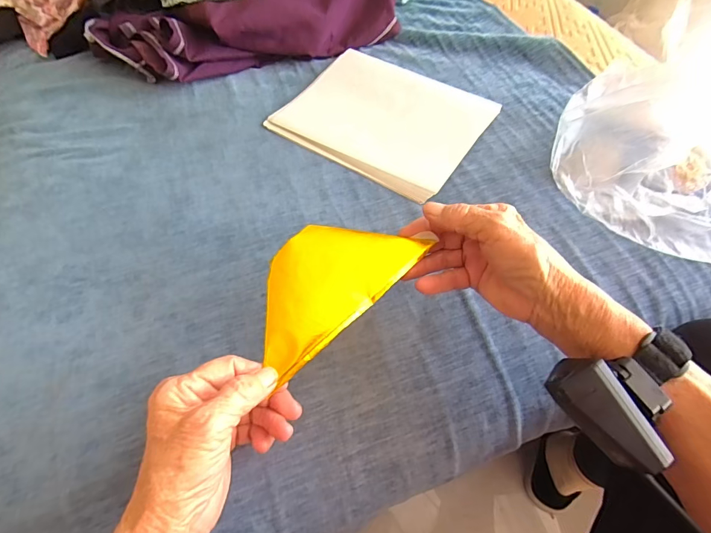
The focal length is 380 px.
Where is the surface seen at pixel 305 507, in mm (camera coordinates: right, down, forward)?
(-39, 187, 295)

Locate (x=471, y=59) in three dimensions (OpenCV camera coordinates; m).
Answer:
(0.173, -0.309, 0.571)

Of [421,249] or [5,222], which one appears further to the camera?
[5,222]

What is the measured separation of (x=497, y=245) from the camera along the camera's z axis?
0.899 ft

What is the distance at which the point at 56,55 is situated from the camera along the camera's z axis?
62.2cm

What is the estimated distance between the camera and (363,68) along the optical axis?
0.562 meters

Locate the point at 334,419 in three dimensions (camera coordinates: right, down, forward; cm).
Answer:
(-1.7, 12.6, 31.3)

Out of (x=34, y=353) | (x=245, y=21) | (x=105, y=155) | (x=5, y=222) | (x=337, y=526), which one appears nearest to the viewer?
(x=337, y=526)

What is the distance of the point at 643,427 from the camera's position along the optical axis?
219mm

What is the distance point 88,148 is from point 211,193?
0.619 ft

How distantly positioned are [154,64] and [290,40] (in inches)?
7.71

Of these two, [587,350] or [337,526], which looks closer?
[587,350]

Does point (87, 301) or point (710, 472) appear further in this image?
point (87, 301)

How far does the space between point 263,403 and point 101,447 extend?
140mm

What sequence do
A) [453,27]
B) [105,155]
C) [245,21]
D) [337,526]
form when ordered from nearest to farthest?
[337,526]
[105,155]
[245,21]
[453,27]

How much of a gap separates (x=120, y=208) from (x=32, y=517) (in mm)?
301

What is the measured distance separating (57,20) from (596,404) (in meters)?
0.885

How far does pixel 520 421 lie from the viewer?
327mm

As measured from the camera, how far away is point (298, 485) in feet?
0.969

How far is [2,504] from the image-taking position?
0.290 metres

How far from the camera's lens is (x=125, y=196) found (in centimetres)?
45.3

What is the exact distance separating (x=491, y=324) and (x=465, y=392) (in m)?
0.066

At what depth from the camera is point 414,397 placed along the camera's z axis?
0.322 metres
